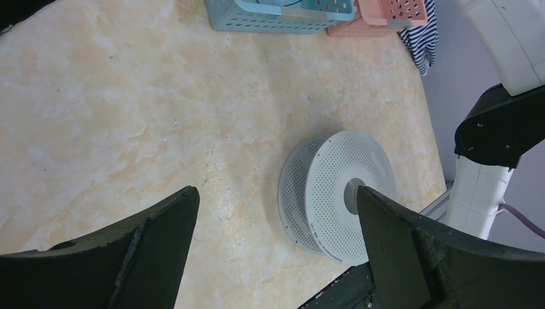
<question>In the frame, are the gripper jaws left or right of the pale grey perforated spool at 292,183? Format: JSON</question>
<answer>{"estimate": "left"}</answer>
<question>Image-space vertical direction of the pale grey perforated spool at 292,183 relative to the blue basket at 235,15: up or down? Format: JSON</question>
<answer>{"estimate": "down"}</answer>
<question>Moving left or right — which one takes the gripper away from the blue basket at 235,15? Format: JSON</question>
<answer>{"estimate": "right"}</answer>
